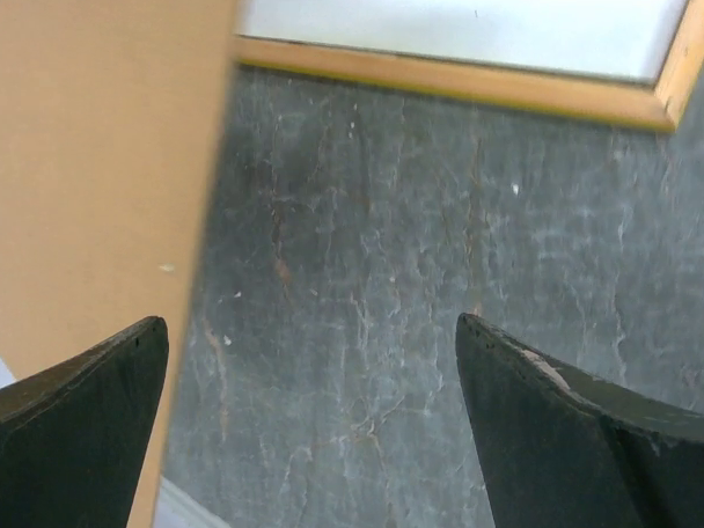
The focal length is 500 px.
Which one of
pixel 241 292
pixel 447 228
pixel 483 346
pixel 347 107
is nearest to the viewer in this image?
pixel 483 346

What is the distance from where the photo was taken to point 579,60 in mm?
300

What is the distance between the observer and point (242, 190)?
17.55 inches

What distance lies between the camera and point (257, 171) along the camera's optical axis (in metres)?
0.436

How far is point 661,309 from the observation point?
293mm

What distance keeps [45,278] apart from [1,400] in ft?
0.649

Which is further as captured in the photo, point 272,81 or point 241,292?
point 241,292

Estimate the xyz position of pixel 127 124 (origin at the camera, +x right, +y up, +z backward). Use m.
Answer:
(-0.081, 0.050, -0.174)

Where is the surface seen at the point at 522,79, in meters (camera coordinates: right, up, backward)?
(0.103, 0.113, -0.312)

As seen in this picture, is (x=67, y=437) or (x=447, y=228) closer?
(x=67, y=437)

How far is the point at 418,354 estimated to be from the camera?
1.210 feet

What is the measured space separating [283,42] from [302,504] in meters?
0.393

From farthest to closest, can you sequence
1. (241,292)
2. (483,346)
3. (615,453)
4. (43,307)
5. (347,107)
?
(241,292), (347,107), (43,307), (483,346), (615,453)

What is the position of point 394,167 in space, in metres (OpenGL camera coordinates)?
(0.030, 0.071, -0.370)

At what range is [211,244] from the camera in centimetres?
47.1

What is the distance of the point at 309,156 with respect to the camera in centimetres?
40.7

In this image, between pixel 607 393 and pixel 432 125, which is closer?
pixel 607 393

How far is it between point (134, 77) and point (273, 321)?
295 mm

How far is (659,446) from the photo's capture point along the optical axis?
65 mm

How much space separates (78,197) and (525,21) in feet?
0.901

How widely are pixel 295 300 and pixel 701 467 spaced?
376mm

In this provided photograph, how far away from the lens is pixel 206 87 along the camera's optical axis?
0.476 feet

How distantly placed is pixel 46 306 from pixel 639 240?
1.091ft
